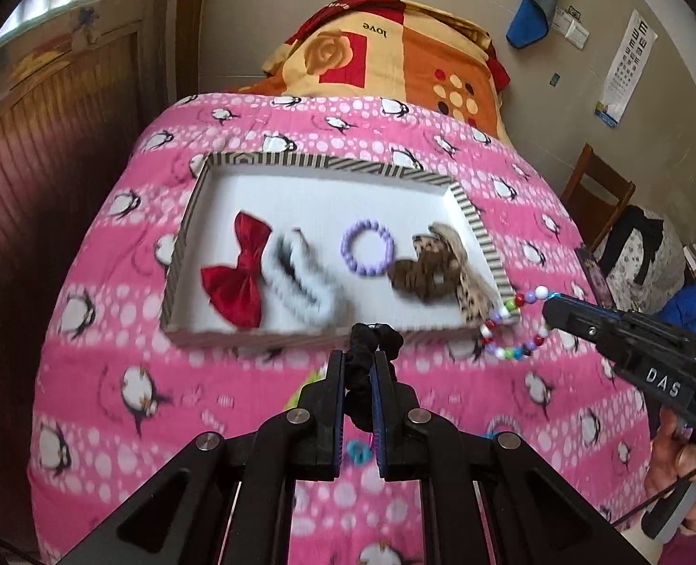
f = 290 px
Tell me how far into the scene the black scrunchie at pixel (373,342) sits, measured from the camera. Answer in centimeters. 13.9 cm
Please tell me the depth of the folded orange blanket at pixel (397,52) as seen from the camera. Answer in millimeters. 474 mm
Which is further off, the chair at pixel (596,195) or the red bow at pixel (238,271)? the chair
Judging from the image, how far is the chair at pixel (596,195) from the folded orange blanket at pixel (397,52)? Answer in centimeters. 97.4 cm
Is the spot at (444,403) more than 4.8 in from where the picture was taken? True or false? true
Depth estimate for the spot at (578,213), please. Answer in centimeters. 86.7 cm
